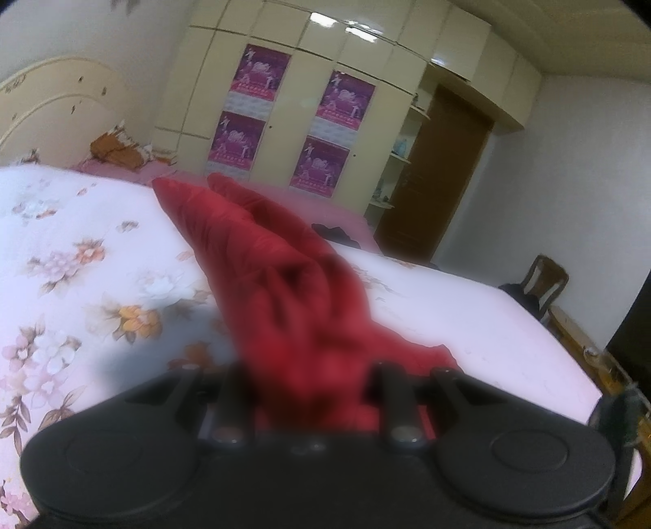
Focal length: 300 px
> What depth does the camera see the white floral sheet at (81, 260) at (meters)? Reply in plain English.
The estimated depth of the white floral sheet at (81, 260) from the camera is 0.36 m.
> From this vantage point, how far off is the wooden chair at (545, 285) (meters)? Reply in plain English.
The photo places the wooden chair at (545, 285) at a depth of 1.96 m.
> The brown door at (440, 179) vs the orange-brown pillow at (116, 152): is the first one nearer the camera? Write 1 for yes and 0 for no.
0
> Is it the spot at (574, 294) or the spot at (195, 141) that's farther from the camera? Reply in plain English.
Measured from the camera, the farther of the spot at (574, 294) and the spot at (195, 141) is the spot at (195, 141).
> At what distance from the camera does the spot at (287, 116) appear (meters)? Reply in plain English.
The photo places the spot at (287, 116) at a depth of 2.30 m.
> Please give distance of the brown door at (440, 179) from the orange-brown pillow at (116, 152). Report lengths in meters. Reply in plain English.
As the crow flies, the brown door at (440, 179) to the orange-brown pillow at (116, 152) is 3.04 m.
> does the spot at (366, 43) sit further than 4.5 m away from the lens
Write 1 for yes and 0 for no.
0
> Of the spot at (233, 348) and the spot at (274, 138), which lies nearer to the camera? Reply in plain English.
Between the spot at (233, 348) and the spot at (274, 138), the lens is nearest to the spot at (233, 348).
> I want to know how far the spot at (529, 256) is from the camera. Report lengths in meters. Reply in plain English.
The depth at the spot at (529, 256) is 2.21 m.
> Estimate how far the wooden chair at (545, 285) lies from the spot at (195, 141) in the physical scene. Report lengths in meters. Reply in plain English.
The distance from the spot at (195, 141) to the wooden chair at (545, 285) is 3.17 m.
